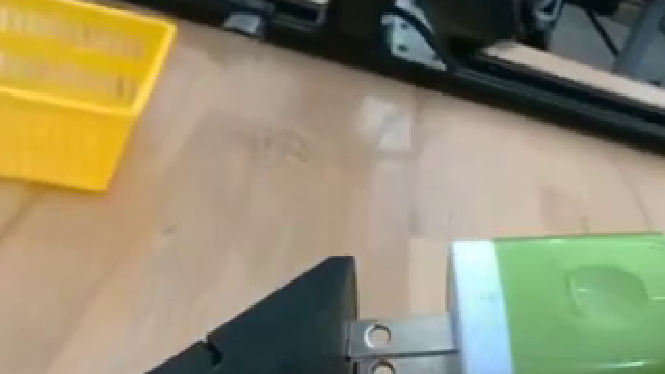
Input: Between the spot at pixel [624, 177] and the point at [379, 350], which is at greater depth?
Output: the spot at pixel [624, 177]
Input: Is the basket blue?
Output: No, it's yellow.
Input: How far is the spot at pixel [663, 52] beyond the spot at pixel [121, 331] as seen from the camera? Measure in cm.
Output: 305.8 centimeters
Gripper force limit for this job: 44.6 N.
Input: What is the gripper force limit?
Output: 44.6 N
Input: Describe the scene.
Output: A light wooden surface fills most of the view, with a yellow plastic basket at the upper left and black equipment along the top edge. At the bottom, a dark gripper jaw is next to the metal end of a green object with a silver band.
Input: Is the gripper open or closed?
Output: It's unclear; only one dark jaw is plainly visible.
